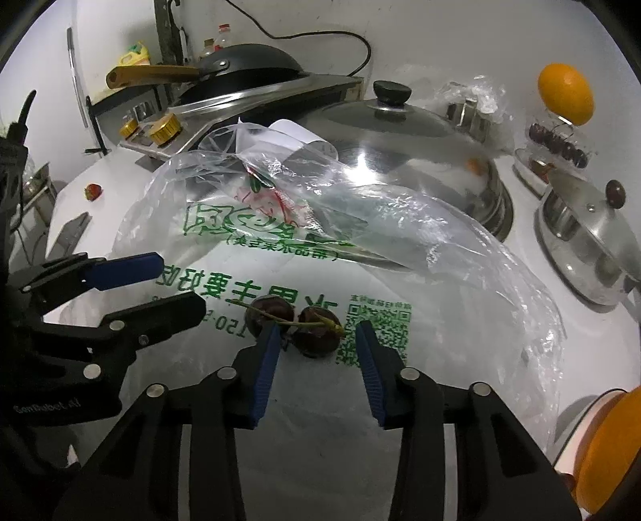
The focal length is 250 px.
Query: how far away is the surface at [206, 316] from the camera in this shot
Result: Maybe 6 inches.
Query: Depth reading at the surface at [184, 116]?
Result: Approximately 10 inches.
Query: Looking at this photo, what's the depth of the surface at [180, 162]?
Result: I'd say 6 inches.
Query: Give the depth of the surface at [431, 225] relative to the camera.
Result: Approximately 4 inches.
